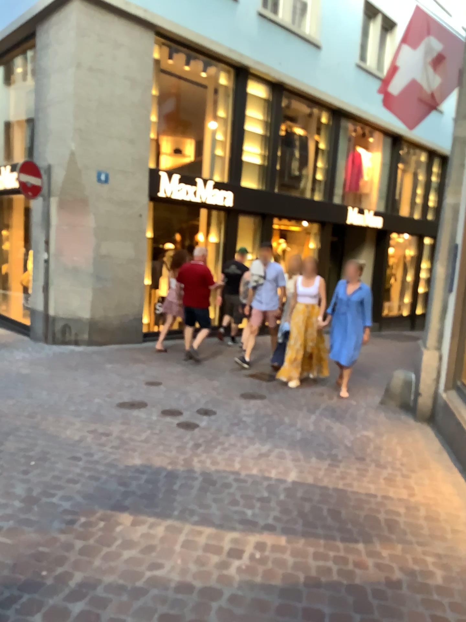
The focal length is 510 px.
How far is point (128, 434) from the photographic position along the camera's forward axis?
3.88m

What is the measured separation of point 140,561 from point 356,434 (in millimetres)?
2548

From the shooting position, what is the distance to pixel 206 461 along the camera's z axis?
3.48 meters

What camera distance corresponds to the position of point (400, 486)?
3285 mm

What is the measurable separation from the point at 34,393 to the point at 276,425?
2.30 meters

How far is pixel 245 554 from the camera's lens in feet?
7.73

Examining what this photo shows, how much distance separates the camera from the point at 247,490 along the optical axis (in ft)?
10.0

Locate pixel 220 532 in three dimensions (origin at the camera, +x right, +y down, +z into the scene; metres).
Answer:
(-0.06, 1.14, 2.54)

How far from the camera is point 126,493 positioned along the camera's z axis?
114 inches

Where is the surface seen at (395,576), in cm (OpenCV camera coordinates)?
(73, 120, 225)

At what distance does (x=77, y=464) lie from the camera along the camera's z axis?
10.6 ft

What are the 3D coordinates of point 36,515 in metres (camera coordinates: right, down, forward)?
(-0.99, 1.06, 2.56)

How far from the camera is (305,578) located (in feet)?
7.19

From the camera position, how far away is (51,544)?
2309 mm

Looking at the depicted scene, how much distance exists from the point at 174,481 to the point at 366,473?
131cm
